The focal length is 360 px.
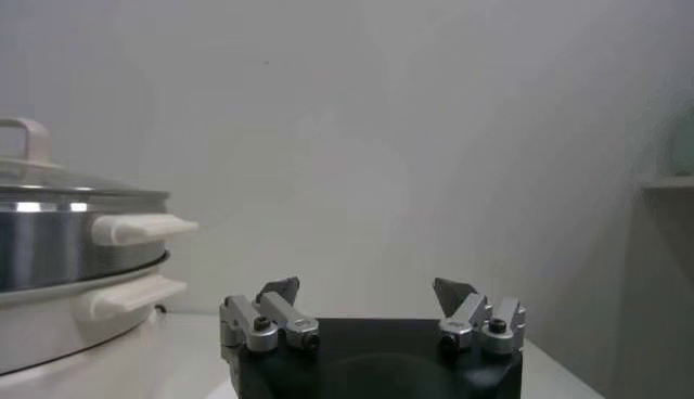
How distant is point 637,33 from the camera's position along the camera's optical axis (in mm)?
643

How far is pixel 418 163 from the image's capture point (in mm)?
644

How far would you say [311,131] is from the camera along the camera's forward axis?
2.101 feet

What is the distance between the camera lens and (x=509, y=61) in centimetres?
64.1

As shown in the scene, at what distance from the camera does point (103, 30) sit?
2.077 ft

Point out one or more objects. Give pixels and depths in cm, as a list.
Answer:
- steamer (64,249): 26.2 cm

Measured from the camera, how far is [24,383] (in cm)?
24.9

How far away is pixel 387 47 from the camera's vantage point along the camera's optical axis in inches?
25.11

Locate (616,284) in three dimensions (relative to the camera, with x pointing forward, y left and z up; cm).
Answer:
(65.8, -49.6, -15.6)

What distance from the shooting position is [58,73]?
63.4 cm

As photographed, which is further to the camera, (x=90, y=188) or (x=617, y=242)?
(x=617, y=242)

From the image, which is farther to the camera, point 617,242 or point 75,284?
point 617,242

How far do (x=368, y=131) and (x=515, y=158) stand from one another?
27.4cm

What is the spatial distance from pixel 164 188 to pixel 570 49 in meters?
0.782

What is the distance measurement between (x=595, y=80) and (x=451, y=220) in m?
0.368

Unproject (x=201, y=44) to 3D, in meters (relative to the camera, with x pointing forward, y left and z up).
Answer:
(0.635, 0.270, 0.281)

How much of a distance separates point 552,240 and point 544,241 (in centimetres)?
1.4
